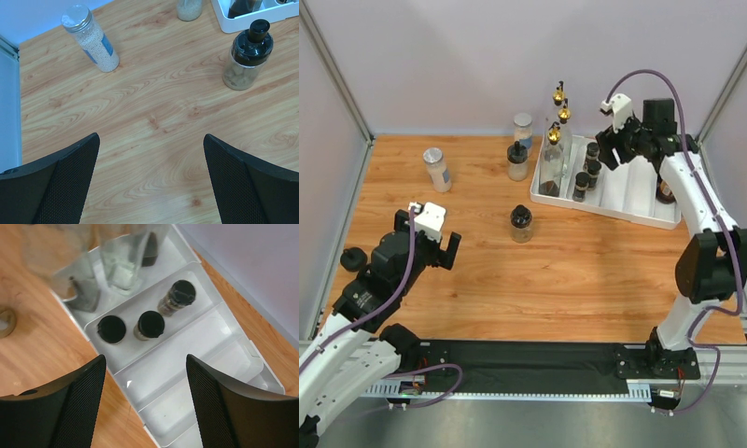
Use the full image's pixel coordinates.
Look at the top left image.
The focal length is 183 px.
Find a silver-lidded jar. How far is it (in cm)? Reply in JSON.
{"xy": [91, 38], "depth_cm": 35.9}
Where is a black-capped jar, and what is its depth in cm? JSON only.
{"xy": [245, 56], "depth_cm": 28.0}
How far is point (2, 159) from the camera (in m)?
0.441
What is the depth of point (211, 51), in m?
0.416
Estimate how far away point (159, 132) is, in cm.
37.5
